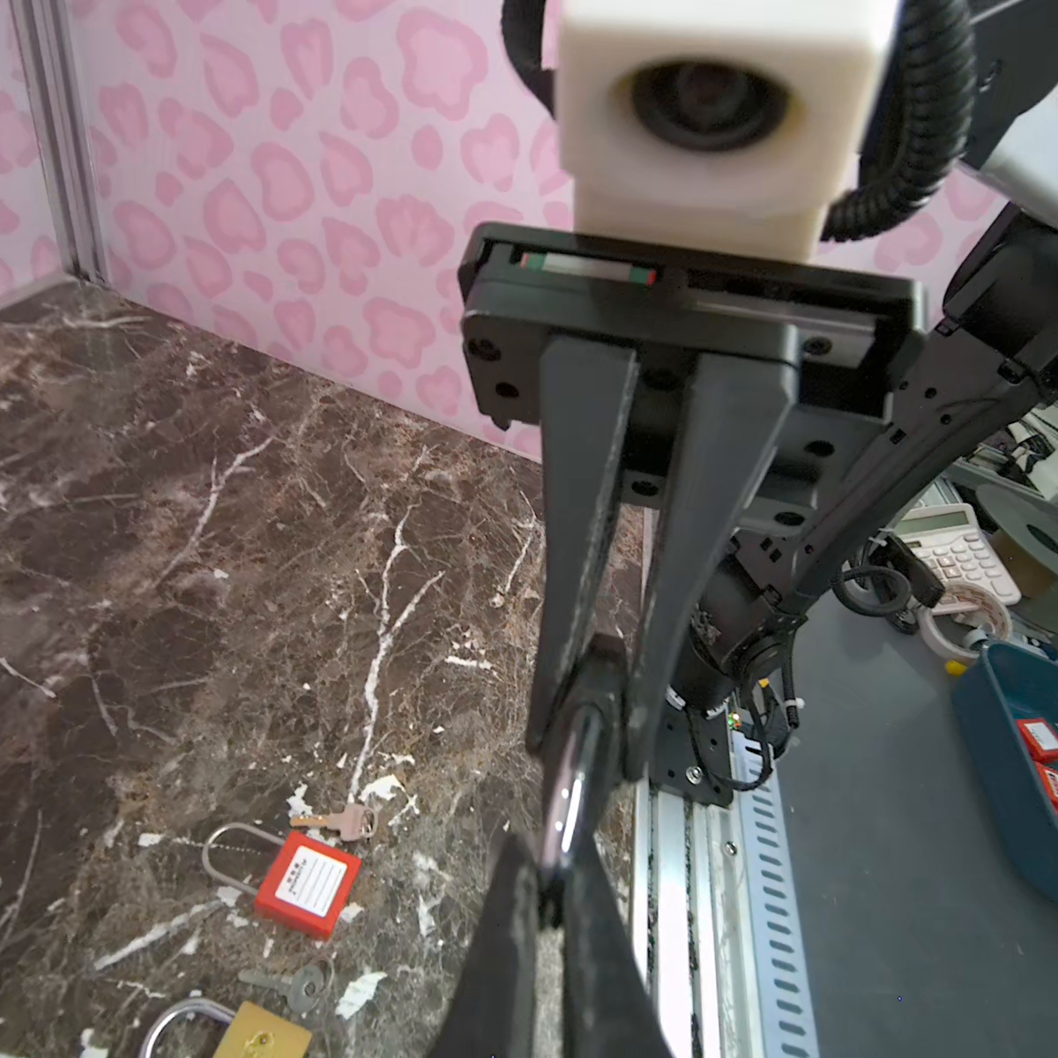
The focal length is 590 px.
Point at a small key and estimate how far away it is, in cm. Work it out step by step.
Location: (352, 824)
Edge pixels: (295, 827), (375, 819)
Size in the image = √((375 − 295)² + (827 − 819)²) = 80 px
Actual size ≈ 4.8 cm
Depth = focal length × actual size ÷ size in the image = 590 × 4.8 ÷ 80 = 35.4 cm
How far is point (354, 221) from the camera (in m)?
0.663
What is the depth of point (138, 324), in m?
0.650
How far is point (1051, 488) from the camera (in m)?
1.082
